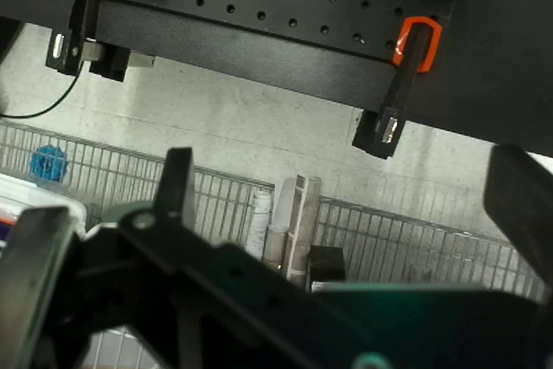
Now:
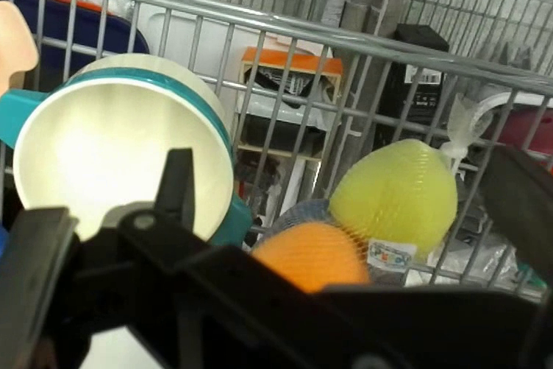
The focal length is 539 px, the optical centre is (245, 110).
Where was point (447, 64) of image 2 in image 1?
hidden
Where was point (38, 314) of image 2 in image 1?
on the gripper
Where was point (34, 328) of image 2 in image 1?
on the gripper
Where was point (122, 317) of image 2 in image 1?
on the gripper
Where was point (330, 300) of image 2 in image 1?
on the gripper
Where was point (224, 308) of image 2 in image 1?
on the gripper
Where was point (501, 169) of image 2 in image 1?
on the gripper
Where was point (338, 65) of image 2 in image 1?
hidden
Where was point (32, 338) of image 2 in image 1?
on the gripper
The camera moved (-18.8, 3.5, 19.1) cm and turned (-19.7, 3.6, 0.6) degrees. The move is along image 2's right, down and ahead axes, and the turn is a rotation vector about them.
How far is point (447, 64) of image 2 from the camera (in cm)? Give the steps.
Same point in image 1: hidden, so can't triangulate
Depth by eye ≈ 33.6 cm
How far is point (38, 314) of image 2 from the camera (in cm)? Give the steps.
Same point in image 1: it moves with the camera, so can't triangulate
Depth by eye ≈ 8.7 cm
